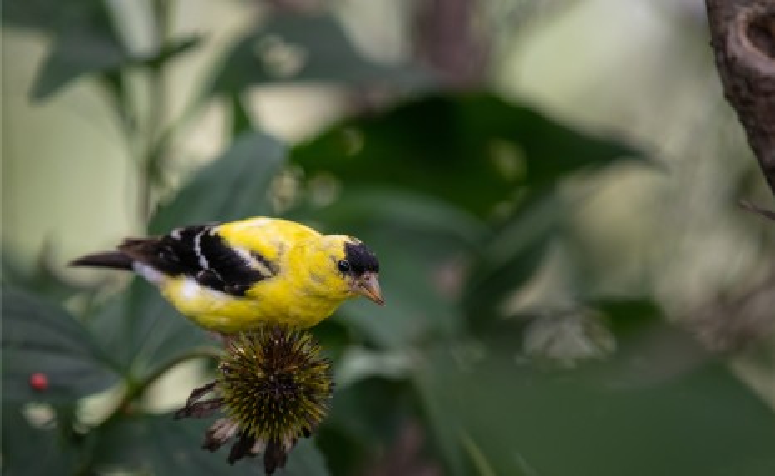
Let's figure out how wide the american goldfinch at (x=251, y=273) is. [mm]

around 41 millimeters

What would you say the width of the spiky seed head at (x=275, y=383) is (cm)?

around 4.0 centimeters

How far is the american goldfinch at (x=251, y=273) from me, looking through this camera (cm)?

around 65.8 centimeters

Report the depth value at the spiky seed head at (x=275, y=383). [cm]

around 59.6 centimeters

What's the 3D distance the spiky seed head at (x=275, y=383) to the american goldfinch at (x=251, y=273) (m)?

around 0.073 meters

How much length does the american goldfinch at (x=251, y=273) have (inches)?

around 4.6 inches

